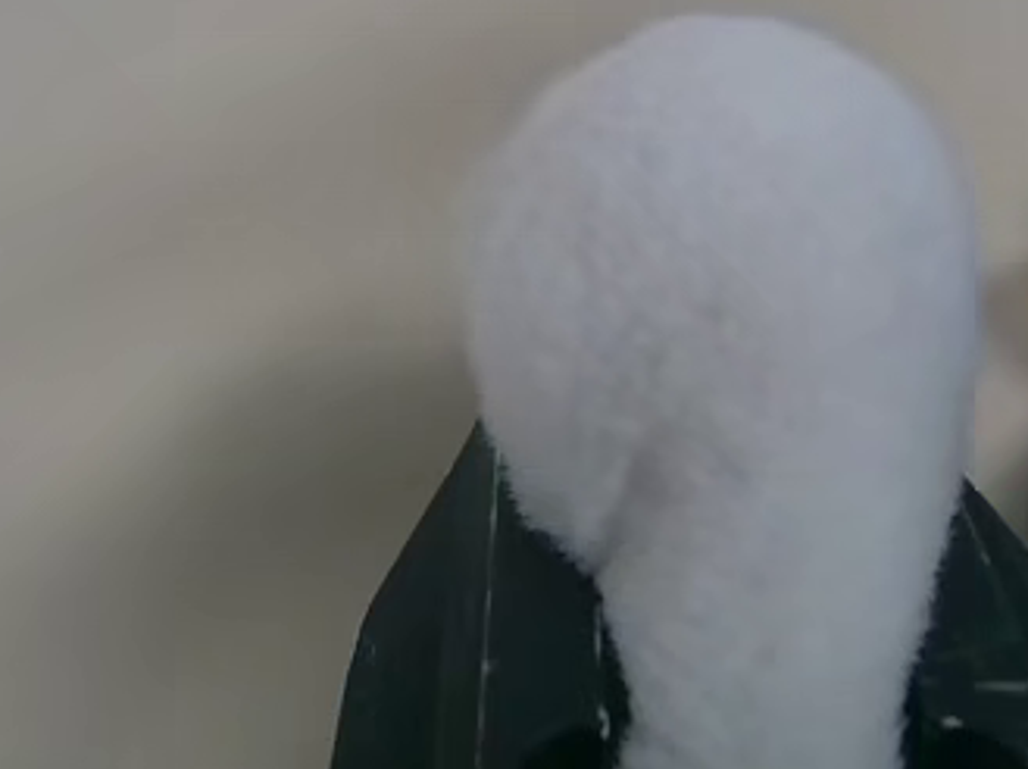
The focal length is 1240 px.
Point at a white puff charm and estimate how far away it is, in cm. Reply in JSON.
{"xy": [723, 329], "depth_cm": 6.4}
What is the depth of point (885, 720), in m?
0.062
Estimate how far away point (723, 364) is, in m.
0.064
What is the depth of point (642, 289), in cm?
6.6
